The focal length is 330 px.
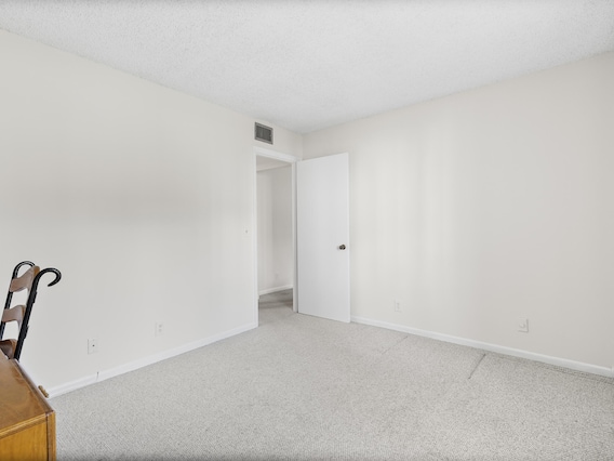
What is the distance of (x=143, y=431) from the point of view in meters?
1.82

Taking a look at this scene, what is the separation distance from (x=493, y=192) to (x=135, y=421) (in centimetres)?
328

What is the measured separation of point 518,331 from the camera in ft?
9.61

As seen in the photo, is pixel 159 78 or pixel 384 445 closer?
pixel 384 445

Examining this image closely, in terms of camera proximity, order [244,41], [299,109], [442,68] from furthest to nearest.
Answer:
[299,109], [442,68], [244,41]

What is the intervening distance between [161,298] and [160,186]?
38.8 inches

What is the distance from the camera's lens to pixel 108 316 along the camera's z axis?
2496 mm

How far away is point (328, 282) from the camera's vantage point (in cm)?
417

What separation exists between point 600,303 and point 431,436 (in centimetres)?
180

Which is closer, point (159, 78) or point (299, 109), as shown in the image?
point (159, 78)

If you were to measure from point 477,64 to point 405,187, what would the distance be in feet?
4.26

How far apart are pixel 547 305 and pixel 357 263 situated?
1.85m

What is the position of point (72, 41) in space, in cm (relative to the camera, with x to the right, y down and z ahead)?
(-160, -129, 218)

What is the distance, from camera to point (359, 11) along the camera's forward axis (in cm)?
196

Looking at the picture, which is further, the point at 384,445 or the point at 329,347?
the point at 329,347

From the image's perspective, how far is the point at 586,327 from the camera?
2631mm

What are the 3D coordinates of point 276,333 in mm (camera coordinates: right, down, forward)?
(-339, 1122, 3558)

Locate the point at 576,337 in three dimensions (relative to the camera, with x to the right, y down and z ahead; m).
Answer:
(2.12, 0.84, 2.67)

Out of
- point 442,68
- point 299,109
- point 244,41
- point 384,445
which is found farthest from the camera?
point 299,109

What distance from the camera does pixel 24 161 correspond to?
6.84ft

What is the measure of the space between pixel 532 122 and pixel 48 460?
3.56 m

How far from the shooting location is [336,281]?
4092mm

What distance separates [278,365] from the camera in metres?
2.73
